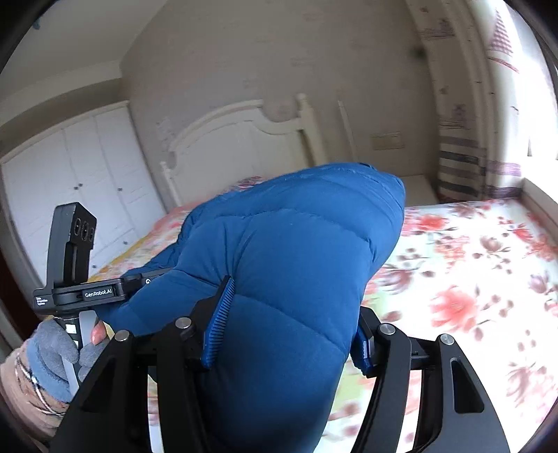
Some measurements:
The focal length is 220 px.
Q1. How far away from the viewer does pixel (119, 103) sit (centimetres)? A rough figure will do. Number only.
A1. 161

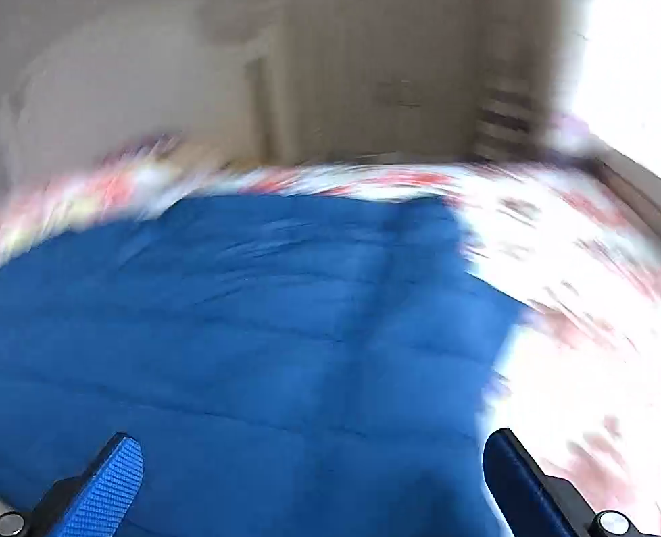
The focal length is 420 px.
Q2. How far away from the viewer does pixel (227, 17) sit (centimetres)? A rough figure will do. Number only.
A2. 121

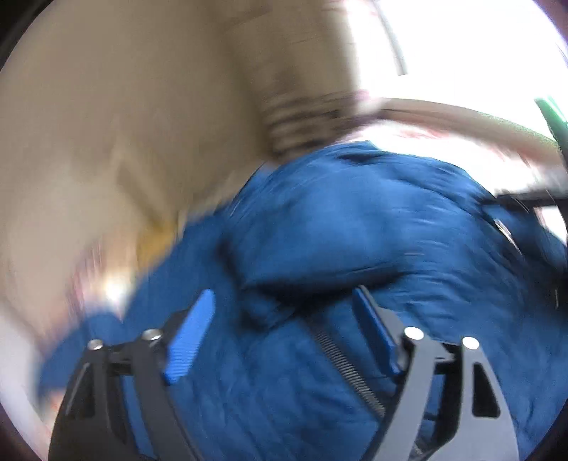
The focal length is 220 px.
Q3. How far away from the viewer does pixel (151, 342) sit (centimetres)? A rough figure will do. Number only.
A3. 6

